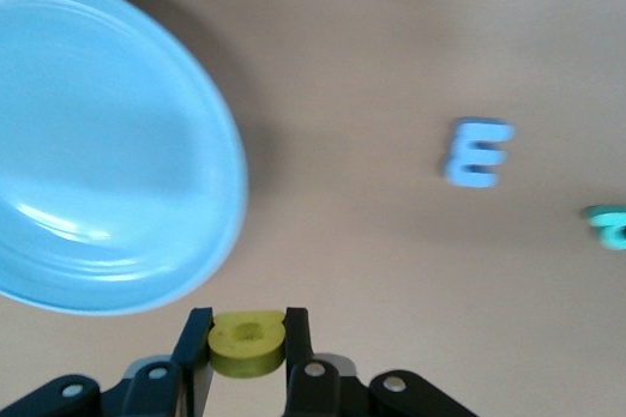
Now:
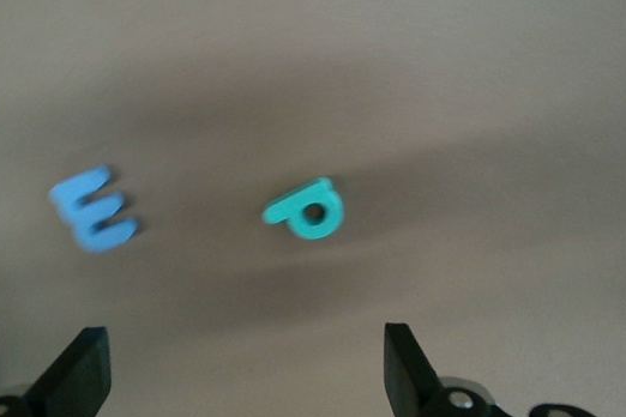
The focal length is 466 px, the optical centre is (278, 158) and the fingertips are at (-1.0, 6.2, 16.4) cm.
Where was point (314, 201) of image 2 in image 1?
out of view
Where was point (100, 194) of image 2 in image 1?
[494, 146]
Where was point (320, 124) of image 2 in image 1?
out of view
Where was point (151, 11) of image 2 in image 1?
out of view
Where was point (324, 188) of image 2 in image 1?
out of view
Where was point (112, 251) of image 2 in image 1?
[463, 189]
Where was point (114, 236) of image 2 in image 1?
[474, 180]
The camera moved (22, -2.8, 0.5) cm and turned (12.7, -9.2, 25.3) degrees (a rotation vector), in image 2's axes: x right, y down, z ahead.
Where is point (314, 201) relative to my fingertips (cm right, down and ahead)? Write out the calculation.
Same point in image 1: out of view, so can't triangulate
Depth by eye ~ 20.3 cm
Right of the camera = (x - centre x) * depth / focal length = (314 - 278) * 20.3 / 466 = 1.6 cm
Down from the camera = (y - centre y) * depth / focal length = (201 - 158) * 20.3 / 466 = 1.9 cm
Offset = (right, down, depth) - fingertips = (1.6, 1.9, 20.3) - (-1.0, 6.2, 16.4) = (2.6, -4.3, 3.9) cm
Between the fingers? no
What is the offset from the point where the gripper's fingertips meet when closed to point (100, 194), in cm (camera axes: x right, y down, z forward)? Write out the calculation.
Same point in image 1: (494, 146)
Lens distortion: small
Corrected for the turn = (494, 146) rotated by (-12.7, 9.2, -25.3) degrees = (584, 133)
Shift in x = 584 - 100 = 484 px
Pixels from centre = 584 - 278 = 306 px
Depth = (focal length * move right - pixels from centre * move ahead) / shift = (466 * 22 - 306 * 0.5) / 484 = (10252 - 153) / 484 = 10099 / 484 = 20.9 cm
Right of the camera = (x - centre x) * depth / focal length = (100 - 278) * 20.9 / 466 = -8.0 cm
Down from the camera = (y - centre y) * depth / focal length = (194 - 158) * 20.9 / 466 = 1.6 cm
Offset = (right, down, depth) - fingertips = (-8.0, 1.6, 20.9) - (-1.0, 6.2, 16.4) = (-7.0, -4.6, 4.5) cm
Between the fingers? no
